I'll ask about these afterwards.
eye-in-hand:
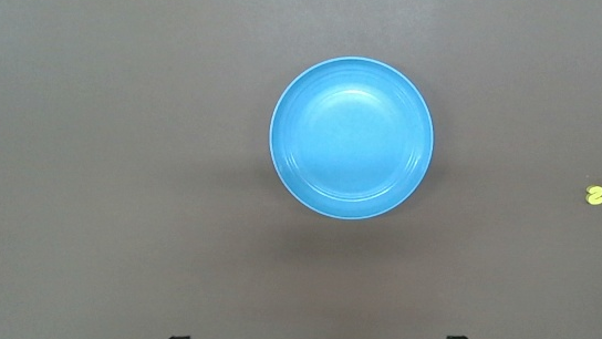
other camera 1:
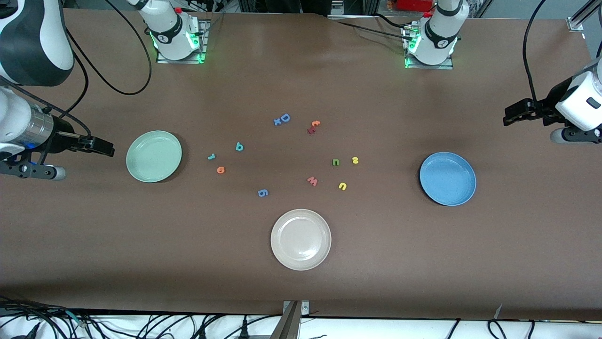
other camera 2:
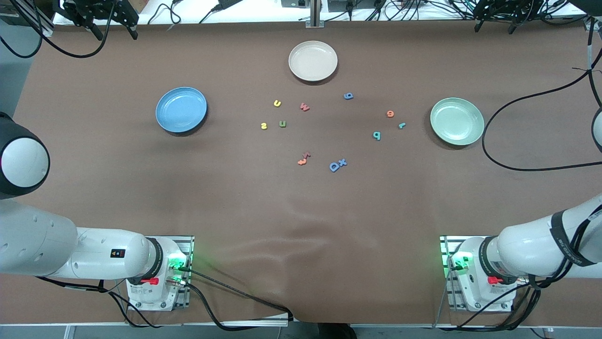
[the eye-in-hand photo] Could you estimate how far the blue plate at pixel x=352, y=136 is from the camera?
It's about 533 millimetres away.
